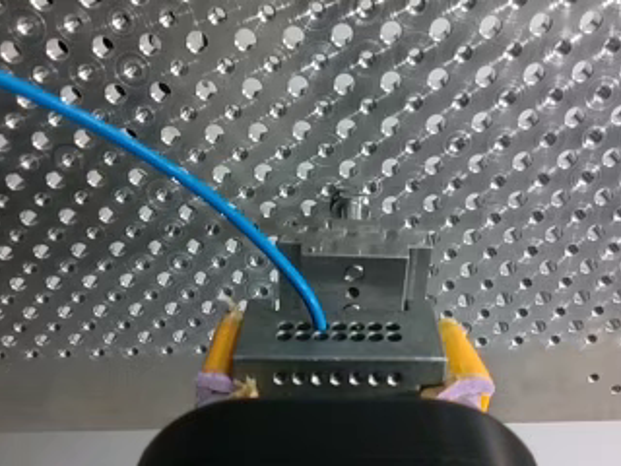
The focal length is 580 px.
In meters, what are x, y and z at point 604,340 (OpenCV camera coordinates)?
(0.164, 0.060, 0.321)

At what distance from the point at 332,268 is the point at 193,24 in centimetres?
13.7

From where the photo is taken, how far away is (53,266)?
0.314 m

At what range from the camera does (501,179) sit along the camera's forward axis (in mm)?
274

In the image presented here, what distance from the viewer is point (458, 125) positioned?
0.261 m

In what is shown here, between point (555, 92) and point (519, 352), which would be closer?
point (555, 92)

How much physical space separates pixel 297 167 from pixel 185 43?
0.237ft

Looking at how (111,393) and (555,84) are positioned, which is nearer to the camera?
(555,84)

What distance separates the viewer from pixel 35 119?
27.2 cm

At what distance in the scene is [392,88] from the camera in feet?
0.833

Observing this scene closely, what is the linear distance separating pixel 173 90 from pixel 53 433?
258mm

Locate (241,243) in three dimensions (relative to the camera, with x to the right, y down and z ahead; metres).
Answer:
(-0.035, 0.006, 0.301)

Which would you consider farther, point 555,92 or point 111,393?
point 111,393

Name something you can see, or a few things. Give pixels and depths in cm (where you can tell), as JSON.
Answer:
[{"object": "connector", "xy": [342, 336]}, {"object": "desk", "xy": [548, 146], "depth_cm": 26.3}]

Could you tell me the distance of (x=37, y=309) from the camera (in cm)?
33.1

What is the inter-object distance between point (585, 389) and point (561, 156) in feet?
0.512

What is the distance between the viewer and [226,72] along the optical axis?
0.838 feet

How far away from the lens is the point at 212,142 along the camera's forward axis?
272mm
